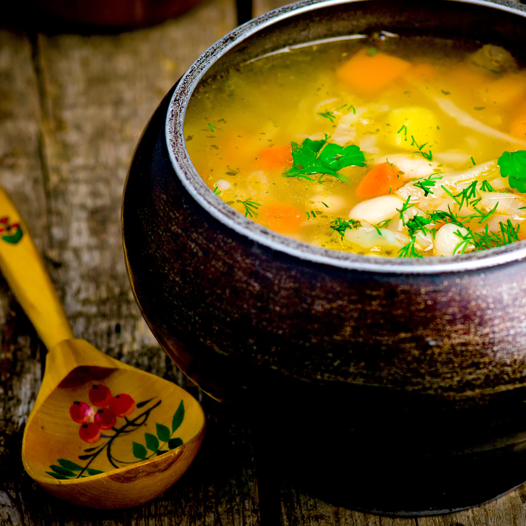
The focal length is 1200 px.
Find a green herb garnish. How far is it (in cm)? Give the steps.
Pixel: (323, 159)
Edges: (293, 161), (364, 157)
Size in the image = sqrt((364 - 293)^2 + (161 - 157)^2) = 71 px
Real size: about 2.3 cm
Depth = focal length * real size / size in the image = 1200 * 2.3 / 71 = 38.9 cm
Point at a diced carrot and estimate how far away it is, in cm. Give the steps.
Pixel: (371, 70)
Edges: (337, 76), (411, 65)
Size in the image = sqrt((411 - 337)^2 + (76 - 65)^2) = 75 px
Real size: about 2.7 cm
Depth = focal length * real size / size in the image = 1200 * 2.7 / 75 = 43.2 cm
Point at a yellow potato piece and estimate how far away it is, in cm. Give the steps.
Pixel: (412, 129)
Edges: (388, 124), (436, 133)
Size in the image = sqrt((436 - 388)^2 + (133 - 124)^2) = 49 px
Real size: about 1.7 cm
Depth = focal length * real size / size in the image = 1200 * 1.7 / 49 = 41.6 cm
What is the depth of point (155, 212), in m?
0.351
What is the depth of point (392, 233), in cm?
36.3
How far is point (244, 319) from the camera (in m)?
0.332
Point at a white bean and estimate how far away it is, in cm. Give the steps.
Pixel: (376, 209)
Edges: (349, 216), (403, 203)
Size in the image = sqrt((403 - 349)^2 + (216 - 203)^2) = 56 px
Real size: about 1.7 cm
Depth = focal length * real size / size in the image = 1200 * 1.7 / 56 = 36.4 cm
